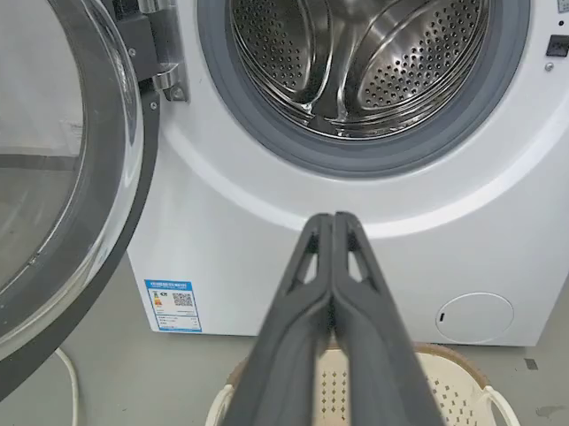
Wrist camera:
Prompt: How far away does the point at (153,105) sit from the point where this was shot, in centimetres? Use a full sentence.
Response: Measured from the camera, the point at (153,105) is 44.5 centimetres away.

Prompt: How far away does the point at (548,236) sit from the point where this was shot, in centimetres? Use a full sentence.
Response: Measured from the camera, the point at (548,236) is 50.7 centimetres away.

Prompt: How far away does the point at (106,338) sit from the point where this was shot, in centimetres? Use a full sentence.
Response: Measured from the camera, the point at (106,338) is 74.2 centimetres away.

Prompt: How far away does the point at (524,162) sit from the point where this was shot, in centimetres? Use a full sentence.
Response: Measured from the camera, the point at (524,162) is 46.7 centimetres away.

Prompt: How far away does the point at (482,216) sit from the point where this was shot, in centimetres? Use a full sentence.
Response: Measured from the camera, the point at (482,216) is 50.4 centimetres away.

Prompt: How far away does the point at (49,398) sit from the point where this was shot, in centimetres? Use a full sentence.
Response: Measured from the camera, the point at (49,398) is 66.0 centimetres away.

